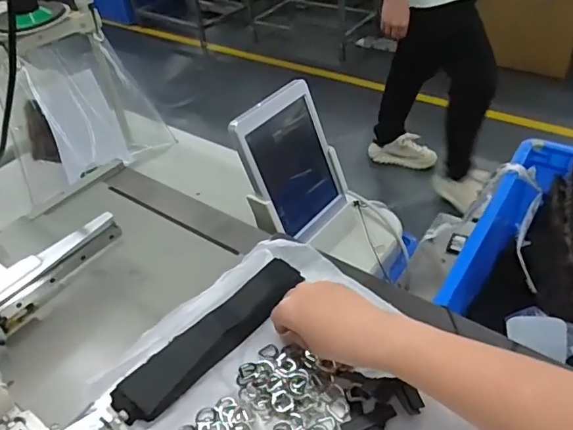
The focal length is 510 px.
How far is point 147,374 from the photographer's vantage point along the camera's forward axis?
47.3 centimetres

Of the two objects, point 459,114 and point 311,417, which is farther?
point 459,114

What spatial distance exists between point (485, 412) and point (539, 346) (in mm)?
356

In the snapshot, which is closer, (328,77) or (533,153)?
(533,153)

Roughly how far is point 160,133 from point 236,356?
25.40 inches

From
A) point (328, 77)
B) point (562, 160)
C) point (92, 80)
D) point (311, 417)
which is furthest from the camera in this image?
point (328, 77)

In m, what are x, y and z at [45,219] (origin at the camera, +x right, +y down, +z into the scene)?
(-0.340, 0.006, 0.716)

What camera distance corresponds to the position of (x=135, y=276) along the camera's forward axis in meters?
0.622

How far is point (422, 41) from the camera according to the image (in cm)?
174.7

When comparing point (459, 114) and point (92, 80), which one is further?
point (459, 114)

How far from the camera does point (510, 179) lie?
788 mm

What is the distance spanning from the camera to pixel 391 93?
2.010 meters

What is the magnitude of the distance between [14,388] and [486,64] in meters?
1.511

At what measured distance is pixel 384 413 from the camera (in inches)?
17.55

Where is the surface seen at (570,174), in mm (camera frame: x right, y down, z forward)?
(453, -65, 810)

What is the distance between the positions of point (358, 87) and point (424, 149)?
1.255 feet

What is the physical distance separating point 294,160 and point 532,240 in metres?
0.427

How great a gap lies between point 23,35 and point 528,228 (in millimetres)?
887

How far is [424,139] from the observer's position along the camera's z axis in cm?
203.0

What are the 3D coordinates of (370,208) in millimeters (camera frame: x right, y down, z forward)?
(134, -10, 806)

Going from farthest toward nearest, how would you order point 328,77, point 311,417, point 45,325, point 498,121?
point 328,77
point 498,121
point 45,325
point 311,417

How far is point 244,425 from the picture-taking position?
44.6cm

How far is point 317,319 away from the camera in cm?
42.8
